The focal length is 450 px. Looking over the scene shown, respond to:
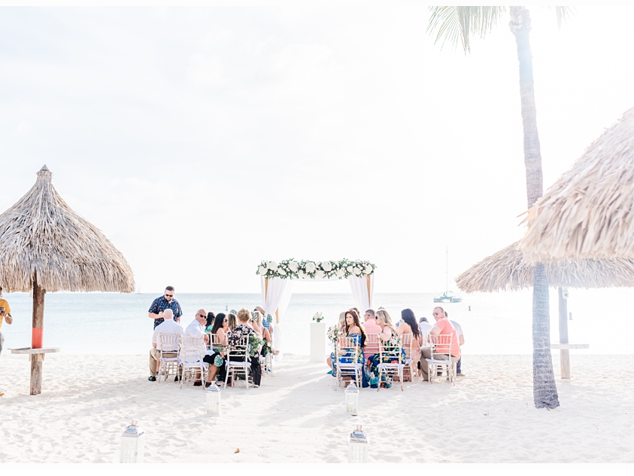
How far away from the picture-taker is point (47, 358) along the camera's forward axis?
12.3m

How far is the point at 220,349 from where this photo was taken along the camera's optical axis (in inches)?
333

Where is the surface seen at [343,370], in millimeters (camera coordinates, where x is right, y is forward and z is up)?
(476, 8270, -2417)

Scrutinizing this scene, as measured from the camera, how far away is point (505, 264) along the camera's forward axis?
30.0 feet

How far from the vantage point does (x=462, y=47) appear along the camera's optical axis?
765 centimetres

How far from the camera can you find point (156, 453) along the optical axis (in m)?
4.48

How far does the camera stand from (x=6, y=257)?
7.17 metres

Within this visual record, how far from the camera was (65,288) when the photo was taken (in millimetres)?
7685

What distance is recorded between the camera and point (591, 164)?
147 inches

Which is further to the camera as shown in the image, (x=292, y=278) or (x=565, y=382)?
(x=292, y=278)

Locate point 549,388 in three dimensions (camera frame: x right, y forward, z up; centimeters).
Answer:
(329, 651, -213)

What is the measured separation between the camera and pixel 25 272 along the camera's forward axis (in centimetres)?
724

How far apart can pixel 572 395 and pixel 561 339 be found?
2.14 m

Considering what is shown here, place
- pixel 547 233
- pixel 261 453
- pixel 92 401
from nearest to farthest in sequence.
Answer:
pixel 547 233, pixel 261 453, pixel 92 401

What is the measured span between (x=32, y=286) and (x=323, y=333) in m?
6.79

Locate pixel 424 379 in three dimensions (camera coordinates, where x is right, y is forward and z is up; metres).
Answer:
(2.16, 9.17, -2.85)

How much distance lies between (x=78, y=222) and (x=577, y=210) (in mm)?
7834

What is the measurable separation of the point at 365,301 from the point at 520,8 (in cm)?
812

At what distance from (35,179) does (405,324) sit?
7.58m

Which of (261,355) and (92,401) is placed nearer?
(92,401)

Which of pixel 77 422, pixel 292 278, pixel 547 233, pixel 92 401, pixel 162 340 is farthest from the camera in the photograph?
pixel 292 278

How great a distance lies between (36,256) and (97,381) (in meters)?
2.80

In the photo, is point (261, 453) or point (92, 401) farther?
point (92, 401)
